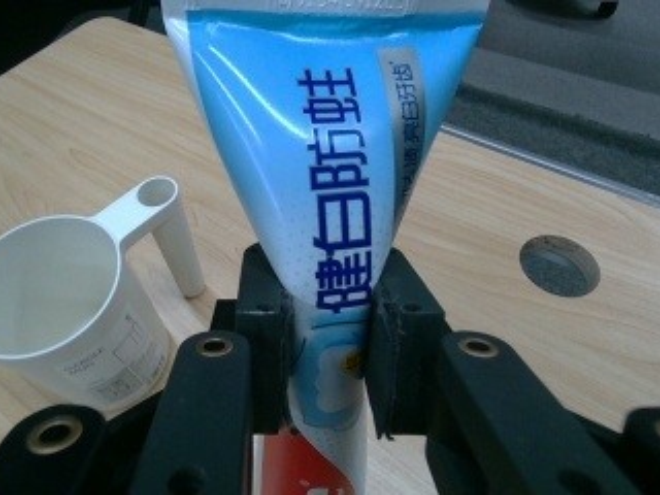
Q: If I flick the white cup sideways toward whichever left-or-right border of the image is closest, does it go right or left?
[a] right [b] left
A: b
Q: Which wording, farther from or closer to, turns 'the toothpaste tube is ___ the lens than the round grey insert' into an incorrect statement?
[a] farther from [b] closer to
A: a
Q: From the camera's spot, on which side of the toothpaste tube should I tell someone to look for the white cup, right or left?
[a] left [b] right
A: a
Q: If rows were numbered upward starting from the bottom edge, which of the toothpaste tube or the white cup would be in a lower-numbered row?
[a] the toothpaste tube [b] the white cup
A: b
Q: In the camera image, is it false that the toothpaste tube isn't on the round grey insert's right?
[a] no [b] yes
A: a
